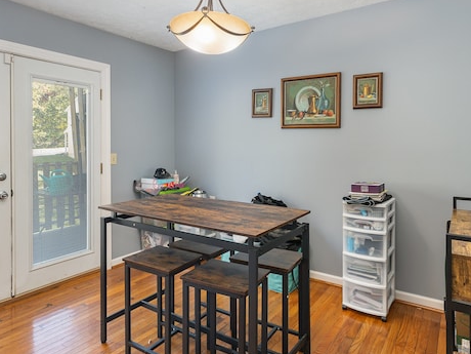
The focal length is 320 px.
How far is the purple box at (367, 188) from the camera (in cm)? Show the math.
Edges: (350, 187), (385, 188)
Physical size ≈ 27.2 cm
Size in pixels = √((385 − 350)² + (188 − 187)²) = 35 px
Depth = focal length × physical size ÷ size in pixels = 320 × 27.2 ÷ 35 = 248.7 cm
